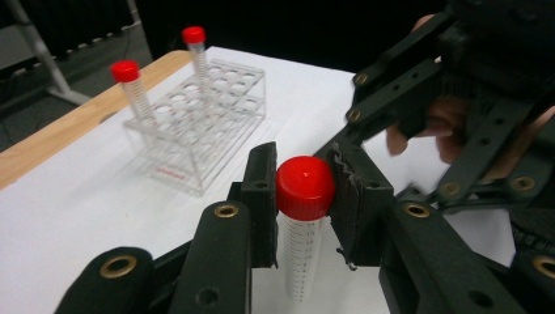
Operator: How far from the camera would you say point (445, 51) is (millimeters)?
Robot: ~137 millimeters
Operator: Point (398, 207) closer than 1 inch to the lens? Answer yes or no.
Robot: no
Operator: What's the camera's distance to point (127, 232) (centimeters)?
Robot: ~27.0 centimeters
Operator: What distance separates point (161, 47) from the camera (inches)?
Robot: ~55.8 inches
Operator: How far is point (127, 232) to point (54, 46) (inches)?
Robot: ~87.3 inches
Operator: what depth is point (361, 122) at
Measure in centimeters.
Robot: ~14.6 centimeters
